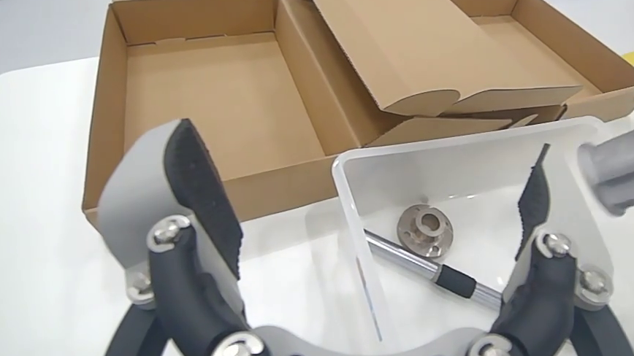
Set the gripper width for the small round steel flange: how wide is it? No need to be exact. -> 6 centimeters
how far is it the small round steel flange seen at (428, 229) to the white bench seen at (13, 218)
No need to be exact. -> 41 centimeters
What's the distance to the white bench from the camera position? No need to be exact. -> 32 centimeters
